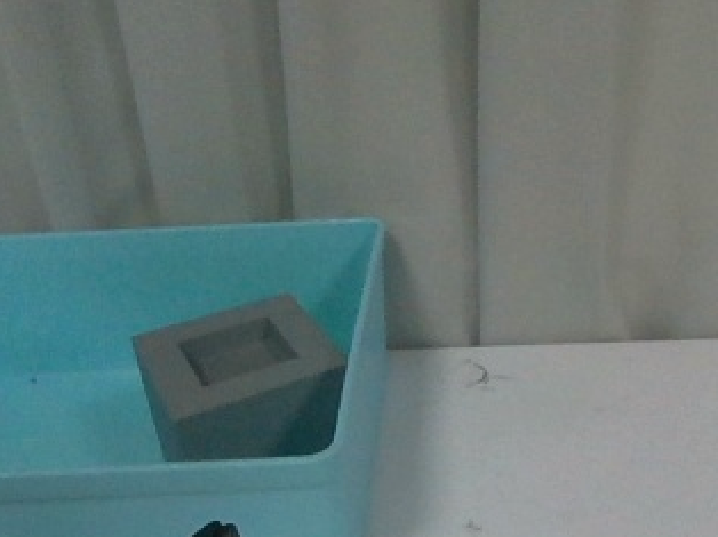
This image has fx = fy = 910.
Operator: Tell me the distance from the viewpoint to point (629,417).
A. 207 millimetres
B. 534 millimetres
C. 129 millimetres
D. 333 millimetres
Robot: B
Operator: How far is point (611,103) away from point (204,170)?
A. 469 millimetres
B. 246 millimetres
Robot: B
Operator: Estimate the camera's range to point (611,103).
A. 518 millimetres
B. 287 millimetres
Robot: A
Operator: please estimate depth for point (53,92)
A. 991 millimetres
B. 1769 millimetres
C. 555 millimetres
D. 3158 millimetres
Robot: C
